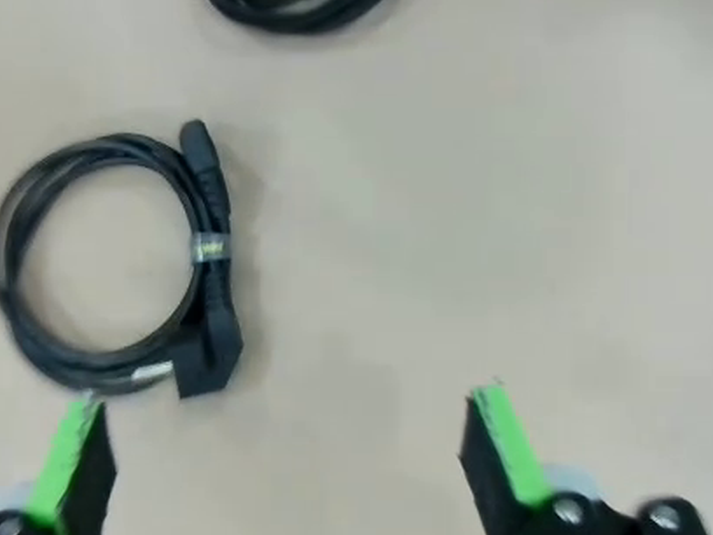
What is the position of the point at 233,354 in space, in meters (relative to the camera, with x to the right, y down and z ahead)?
(-0.061, 0.044, 0.310)

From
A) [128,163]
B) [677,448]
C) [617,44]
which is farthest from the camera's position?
[128,163]

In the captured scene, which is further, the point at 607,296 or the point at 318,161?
the point at 318,161

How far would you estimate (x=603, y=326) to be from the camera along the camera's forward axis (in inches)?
11.52

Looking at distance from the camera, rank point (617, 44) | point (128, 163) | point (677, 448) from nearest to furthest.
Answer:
point (677, 448) → point (617, 44) → point (128, 163)

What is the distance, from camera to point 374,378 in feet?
1.012

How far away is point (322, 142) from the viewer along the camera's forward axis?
333 millimetres

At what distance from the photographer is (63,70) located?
0.375 metres

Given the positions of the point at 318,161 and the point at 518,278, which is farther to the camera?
the point at 318,161

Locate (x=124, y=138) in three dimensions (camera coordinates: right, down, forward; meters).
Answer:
(-0.133, -0.074, 0.343)

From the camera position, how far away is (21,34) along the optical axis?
0.389 meters

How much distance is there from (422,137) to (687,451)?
0.691ft

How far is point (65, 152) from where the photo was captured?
348 millimetres

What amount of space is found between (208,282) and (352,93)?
0.416 ft

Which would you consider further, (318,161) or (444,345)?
(318,161)

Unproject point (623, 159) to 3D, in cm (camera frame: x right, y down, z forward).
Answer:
(13.8, -5.3, 30.3)

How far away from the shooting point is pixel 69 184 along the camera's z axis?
0.358m

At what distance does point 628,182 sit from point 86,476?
28.1 cm

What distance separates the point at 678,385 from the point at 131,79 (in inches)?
13.94

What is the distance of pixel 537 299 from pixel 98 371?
0.769 ft

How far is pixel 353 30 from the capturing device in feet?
1.120

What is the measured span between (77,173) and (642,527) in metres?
0.354

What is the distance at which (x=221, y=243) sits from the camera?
31.7cm
